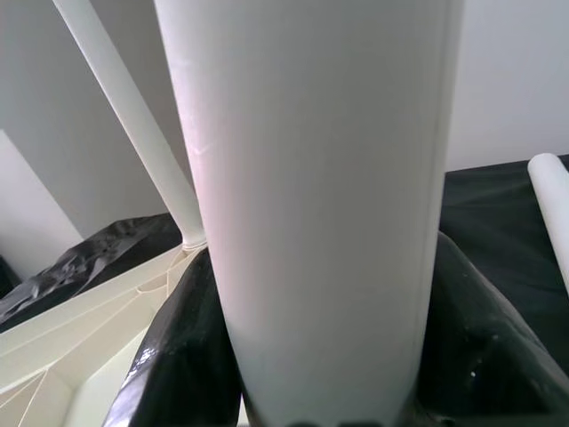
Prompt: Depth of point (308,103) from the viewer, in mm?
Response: ~51 mm

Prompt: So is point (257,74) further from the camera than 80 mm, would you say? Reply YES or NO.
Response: NO

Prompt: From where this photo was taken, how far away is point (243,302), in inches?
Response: ~2.2 in

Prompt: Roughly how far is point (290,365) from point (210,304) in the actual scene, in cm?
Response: ~1.7 cm

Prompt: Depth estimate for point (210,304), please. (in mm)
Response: ~62 mm

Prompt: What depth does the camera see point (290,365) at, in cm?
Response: ~5.7 cm

